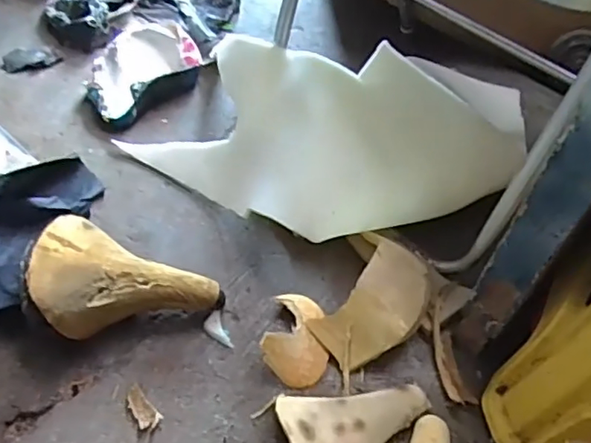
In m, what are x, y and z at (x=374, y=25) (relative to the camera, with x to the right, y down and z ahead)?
(0.153, -0.382, 1.119)

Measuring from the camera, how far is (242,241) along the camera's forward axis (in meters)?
0.84

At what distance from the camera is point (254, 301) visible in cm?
78.2

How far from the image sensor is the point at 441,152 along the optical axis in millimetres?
794

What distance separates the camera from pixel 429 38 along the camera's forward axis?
3.606 feet

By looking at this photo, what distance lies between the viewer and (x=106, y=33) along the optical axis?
1.05m

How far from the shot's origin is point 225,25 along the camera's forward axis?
1.16 metres

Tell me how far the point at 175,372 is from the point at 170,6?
30.09 inches

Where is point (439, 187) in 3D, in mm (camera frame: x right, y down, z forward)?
(203, -48, 811)

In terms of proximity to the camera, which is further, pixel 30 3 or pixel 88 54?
pixel 30 3

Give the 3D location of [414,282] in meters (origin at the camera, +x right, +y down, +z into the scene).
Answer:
(0.151, 0.078, 0.728)

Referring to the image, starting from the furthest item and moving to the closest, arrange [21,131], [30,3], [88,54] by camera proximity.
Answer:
[30,3]
[88,54]
[21,131]

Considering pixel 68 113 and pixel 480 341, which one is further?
pixel 68 113

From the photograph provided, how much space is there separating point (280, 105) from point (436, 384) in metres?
0.42

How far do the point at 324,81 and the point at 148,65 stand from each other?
0.40 m

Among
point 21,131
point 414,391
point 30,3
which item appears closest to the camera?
point 414,391

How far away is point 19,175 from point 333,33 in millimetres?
672

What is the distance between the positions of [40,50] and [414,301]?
2.728ft

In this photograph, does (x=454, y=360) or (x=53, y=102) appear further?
(x=53, y=102)

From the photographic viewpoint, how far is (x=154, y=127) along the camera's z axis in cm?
96.4

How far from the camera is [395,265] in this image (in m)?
0.73

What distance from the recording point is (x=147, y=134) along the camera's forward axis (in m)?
0.95

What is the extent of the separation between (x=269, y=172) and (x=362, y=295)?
0.700 ft
